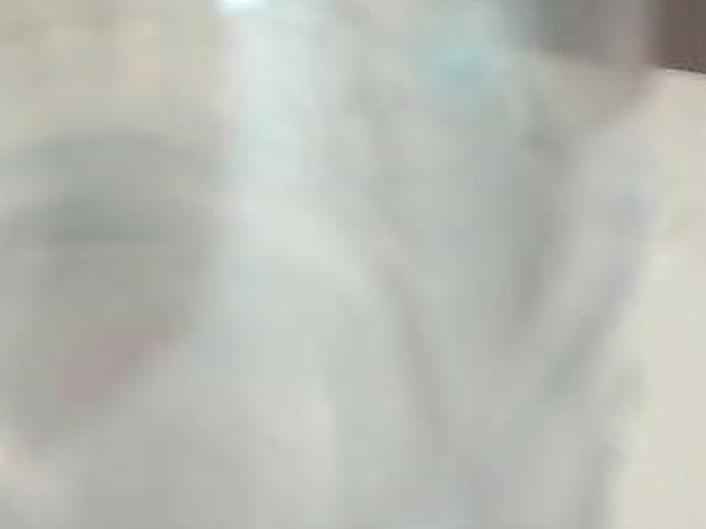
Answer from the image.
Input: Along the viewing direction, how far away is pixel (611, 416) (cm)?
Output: 24.5 cm.
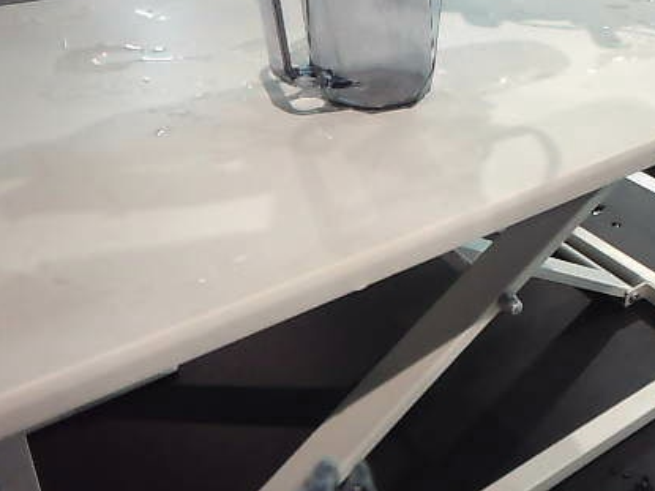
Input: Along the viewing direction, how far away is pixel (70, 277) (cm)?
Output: 28.0 cm.
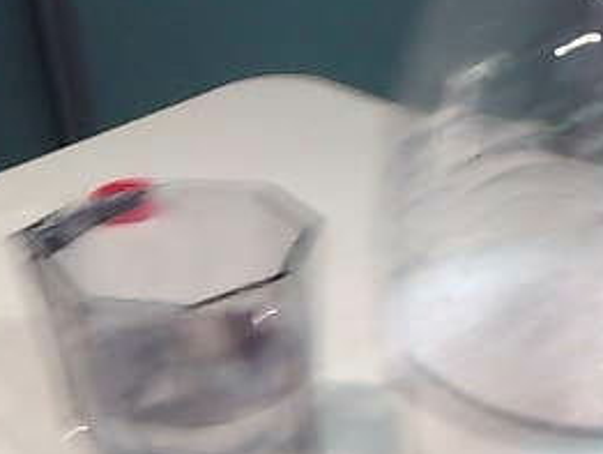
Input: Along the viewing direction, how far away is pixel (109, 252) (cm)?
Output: 31.7 cm.
